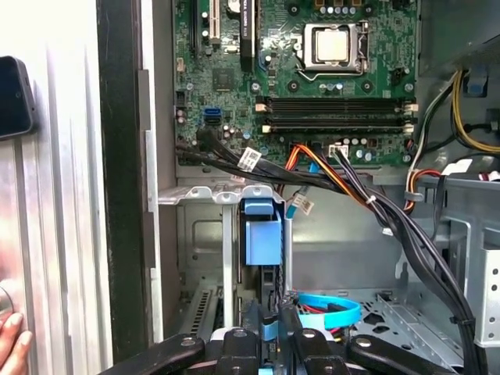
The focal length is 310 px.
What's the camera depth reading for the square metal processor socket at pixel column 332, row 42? The camera depth at the square metal processor socket at pixel column 332, row 42 is 30.7 cm.
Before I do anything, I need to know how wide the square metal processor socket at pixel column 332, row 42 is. In reality, the square metal processor socket at pixel column 332, row 42 is 3.2 cm wide.
